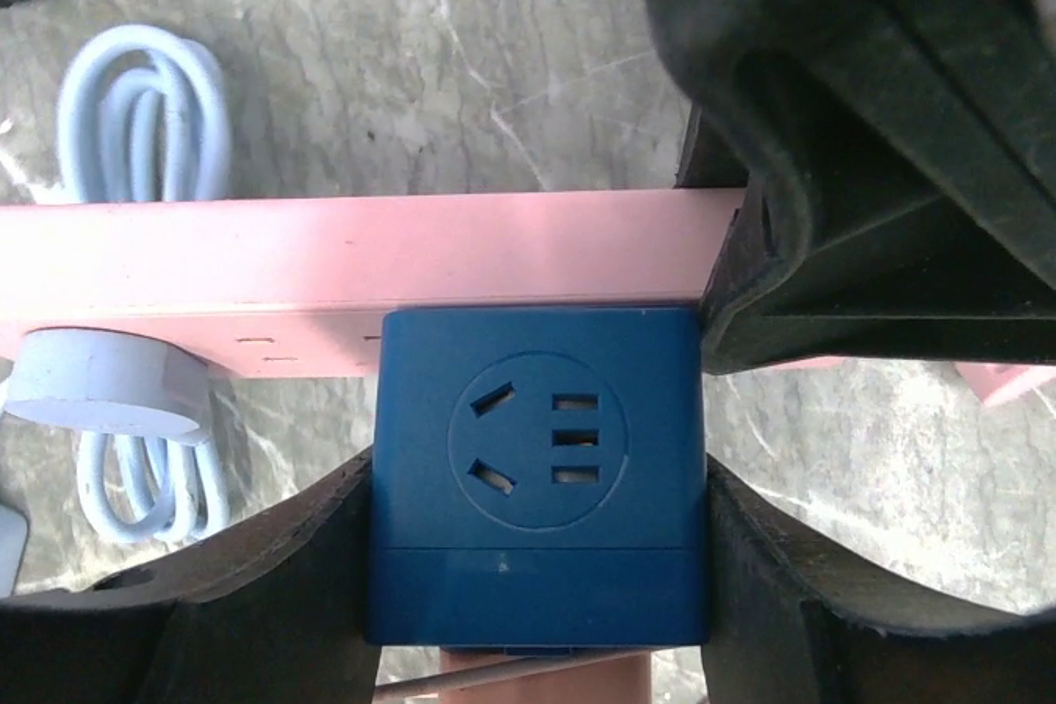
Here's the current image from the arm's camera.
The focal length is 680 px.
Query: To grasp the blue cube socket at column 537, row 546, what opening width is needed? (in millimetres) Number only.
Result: 56
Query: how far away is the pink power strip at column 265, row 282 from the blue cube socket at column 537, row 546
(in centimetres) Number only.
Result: 7.3
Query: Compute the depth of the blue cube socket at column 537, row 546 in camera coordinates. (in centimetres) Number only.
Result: 11.1
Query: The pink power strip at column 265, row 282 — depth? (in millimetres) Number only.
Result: 129
